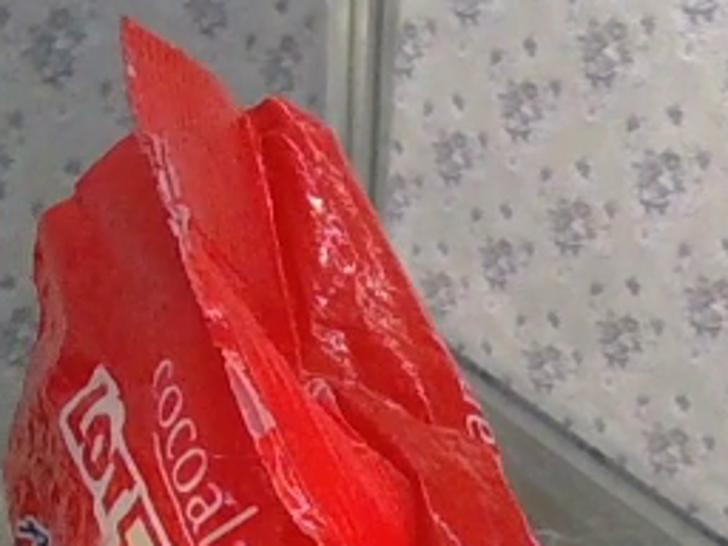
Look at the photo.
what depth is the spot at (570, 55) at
Around 71.5 centimeters.
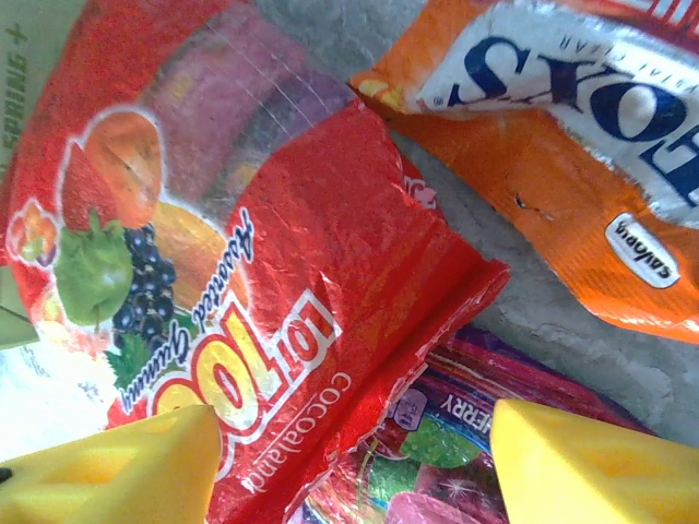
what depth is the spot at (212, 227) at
Around 11.0 centimeters.
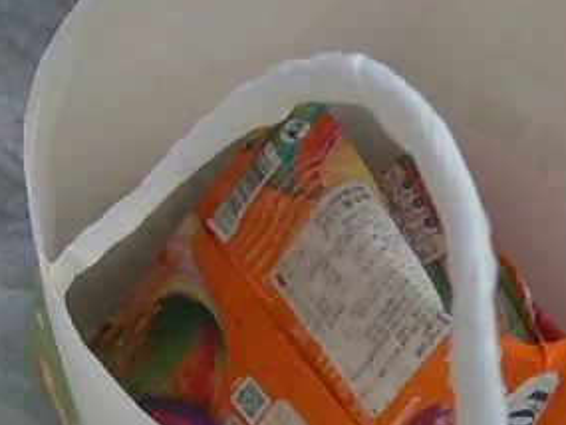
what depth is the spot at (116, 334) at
Around 29.4 centimeters.
